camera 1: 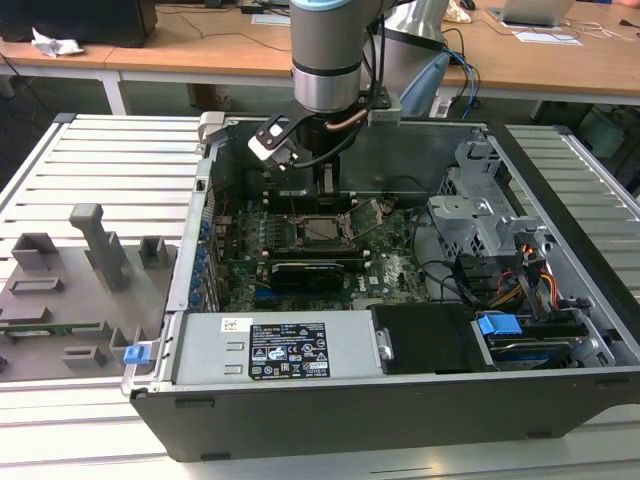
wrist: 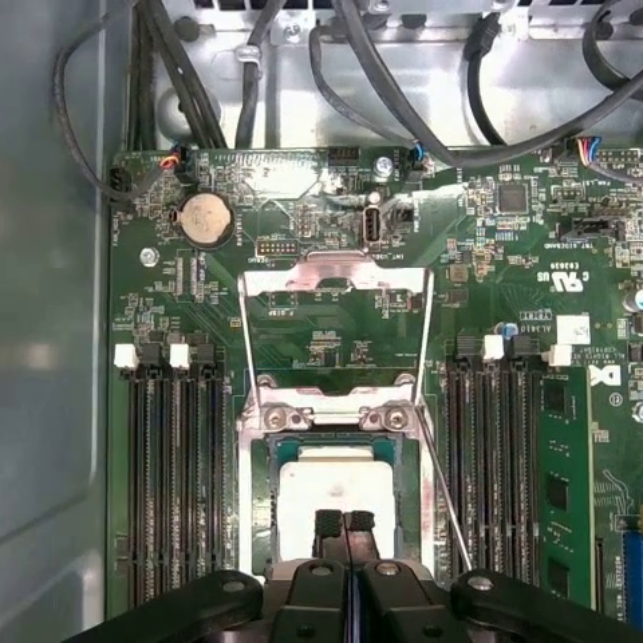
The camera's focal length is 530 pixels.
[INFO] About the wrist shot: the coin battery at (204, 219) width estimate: 0.021 metres
